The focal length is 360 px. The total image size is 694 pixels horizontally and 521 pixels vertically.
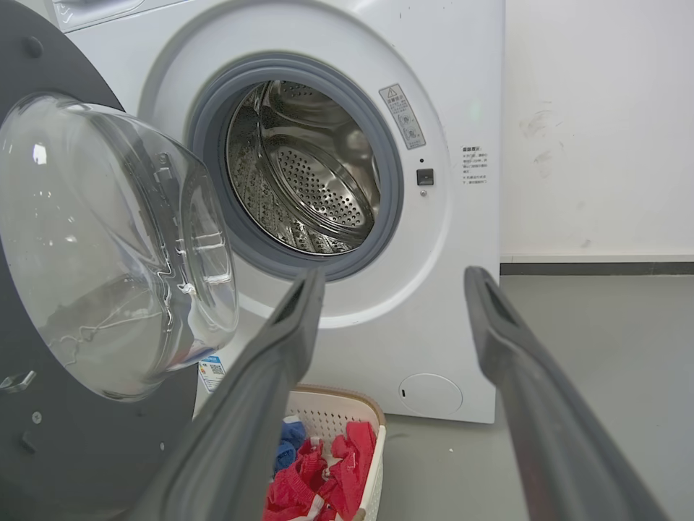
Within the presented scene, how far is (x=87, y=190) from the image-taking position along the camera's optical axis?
0.328 m

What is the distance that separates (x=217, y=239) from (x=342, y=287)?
0.219 meters

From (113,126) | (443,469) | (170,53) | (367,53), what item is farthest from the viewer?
(443,469)

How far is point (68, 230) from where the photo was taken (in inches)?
12.03

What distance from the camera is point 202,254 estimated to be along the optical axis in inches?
17.00

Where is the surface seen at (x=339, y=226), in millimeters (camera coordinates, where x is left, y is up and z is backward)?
(20, 91, -961)

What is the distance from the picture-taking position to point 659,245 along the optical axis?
3.032 feet

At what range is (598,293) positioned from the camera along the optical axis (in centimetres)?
93.9

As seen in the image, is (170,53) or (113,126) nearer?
(113,126)

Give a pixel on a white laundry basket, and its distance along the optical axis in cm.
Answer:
(333,412), 62.5 cm

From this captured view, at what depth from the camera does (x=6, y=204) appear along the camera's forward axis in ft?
0.857

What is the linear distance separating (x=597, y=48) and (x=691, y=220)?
54.4cm

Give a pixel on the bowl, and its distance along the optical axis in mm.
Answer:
[109,246], 338 mm

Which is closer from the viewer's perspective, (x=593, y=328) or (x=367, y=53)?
(x=367, y=53)

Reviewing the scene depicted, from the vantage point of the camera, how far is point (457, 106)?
40.5cm

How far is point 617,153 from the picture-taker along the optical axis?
0.860m

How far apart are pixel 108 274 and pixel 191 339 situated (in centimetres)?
10.2

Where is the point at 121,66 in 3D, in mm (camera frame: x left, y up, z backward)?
(311, 268, -516)

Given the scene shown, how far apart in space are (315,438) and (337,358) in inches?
5.84
